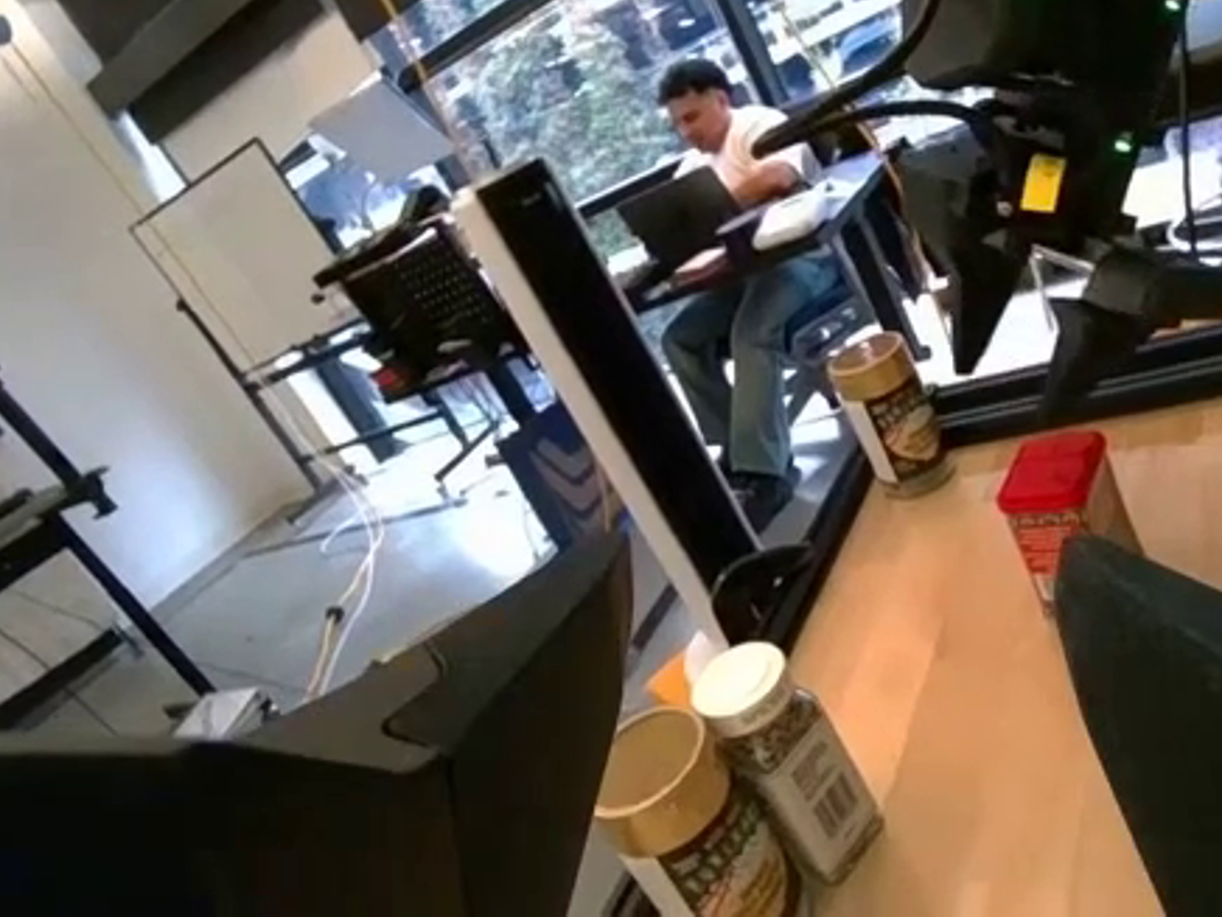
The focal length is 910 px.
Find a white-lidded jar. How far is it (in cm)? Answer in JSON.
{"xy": [763, 716], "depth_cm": 38.2}
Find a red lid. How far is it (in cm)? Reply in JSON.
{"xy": [1055, 466], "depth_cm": 46.4}
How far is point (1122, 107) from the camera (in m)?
0.38
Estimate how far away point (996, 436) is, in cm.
69.0
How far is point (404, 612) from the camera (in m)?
3.26
